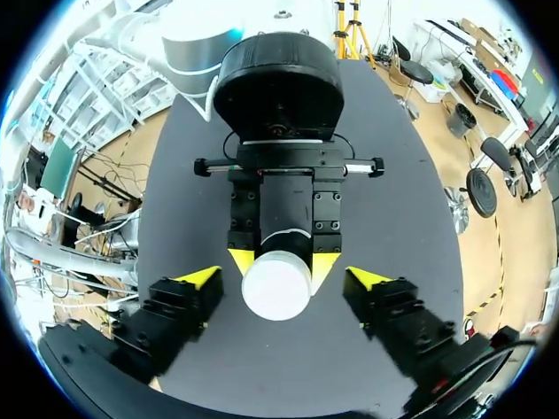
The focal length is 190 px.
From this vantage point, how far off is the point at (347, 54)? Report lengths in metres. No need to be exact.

1.27 metres

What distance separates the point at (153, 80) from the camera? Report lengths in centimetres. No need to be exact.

128 centimetres

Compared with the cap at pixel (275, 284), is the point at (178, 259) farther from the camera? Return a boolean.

true

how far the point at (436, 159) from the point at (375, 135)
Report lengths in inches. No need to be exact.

53 inches

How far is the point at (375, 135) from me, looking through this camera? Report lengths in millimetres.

334 millimetres

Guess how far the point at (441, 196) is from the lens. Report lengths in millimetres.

270 millimetres

